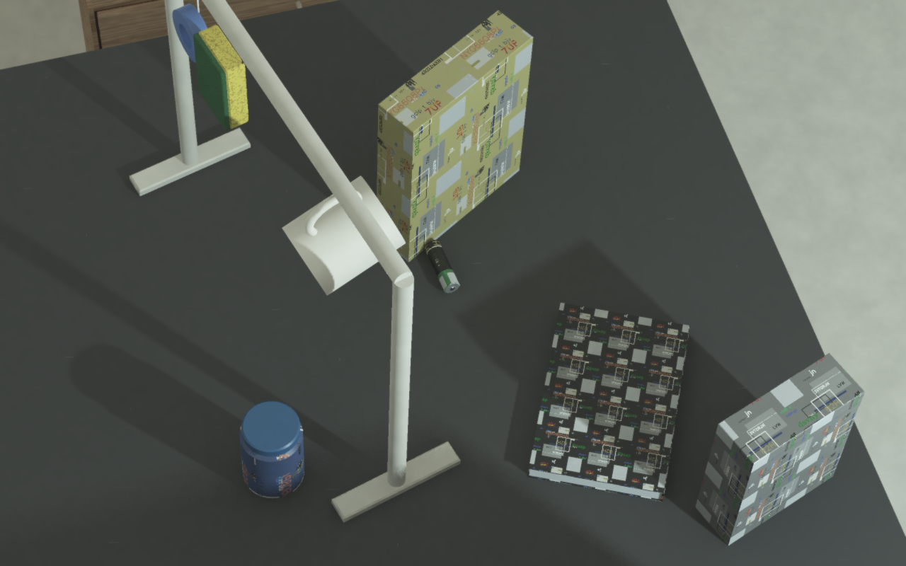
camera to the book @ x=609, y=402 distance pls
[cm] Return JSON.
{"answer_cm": 277}
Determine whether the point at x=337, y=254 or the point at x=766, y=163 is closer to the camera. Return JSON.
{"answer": "point at x=337, y=254"}
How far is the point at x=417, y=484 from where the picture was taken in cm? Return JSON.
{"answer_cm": 272}
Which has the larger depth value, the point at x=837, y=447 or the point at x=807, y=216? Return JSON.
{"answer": "point at x=807, y=216"}
